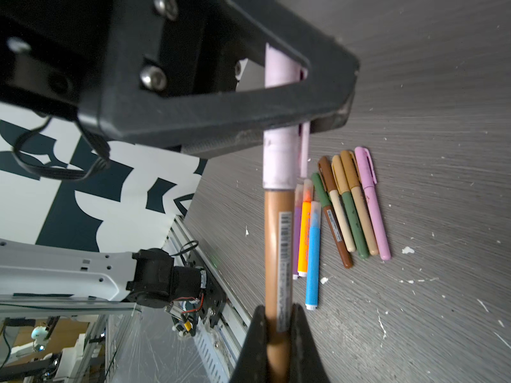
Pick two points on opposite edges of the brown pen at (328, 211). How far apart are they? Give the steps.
Physical span: about 13.5 cm
Edge pixels: (314, 173), (350, 267)
Apparent span = sqrt((350 - 314)^2 + (267 - 173)^2) = 101 px
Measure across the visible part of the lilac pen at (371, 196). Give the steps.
Physical span: about 13.5 cm
Edge pixels: (360, 147), (385, 259)
Apparent span = sqrt((385 - 360)^2 + (259 - 147)^2) = 115 px
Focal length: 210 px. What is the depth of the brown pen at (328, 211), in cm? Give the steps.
Depth = focal length * physical span / apparent span = 210 * 13.5 / 101 = 28.1 cm
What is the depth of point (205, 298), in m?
0.43
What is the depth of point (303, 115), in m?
0.07
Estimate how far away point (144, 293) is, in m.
0.37
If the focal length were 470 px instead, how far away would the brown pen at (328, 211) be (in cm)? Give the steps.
Depth = focal length * physical span / apparent span = 470 * 13.5 / 101 = 62.8 cm
